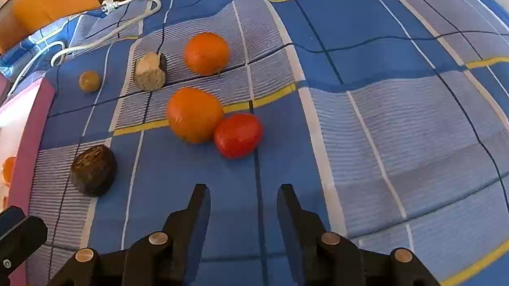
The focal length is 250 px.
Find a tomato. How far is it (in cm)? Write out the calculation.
Location: (238, 135)
Endpoints: (213, 137), (262, 135)
Apparent size = √((262 - 213)² + (137 - 135)²) = 49 px
True size ≈ 3.0 cm
Distance from the camera = focal length · true size / apparent size = 250 · 3.0 / 49 = 15.3 cm
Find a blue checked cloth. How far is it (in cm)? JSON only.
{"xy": [389, 68], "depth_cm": 17.6}
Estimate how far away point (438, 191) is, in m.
0.110
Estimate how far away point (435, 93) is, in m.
0.153
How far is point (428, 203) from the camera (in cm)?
10.7
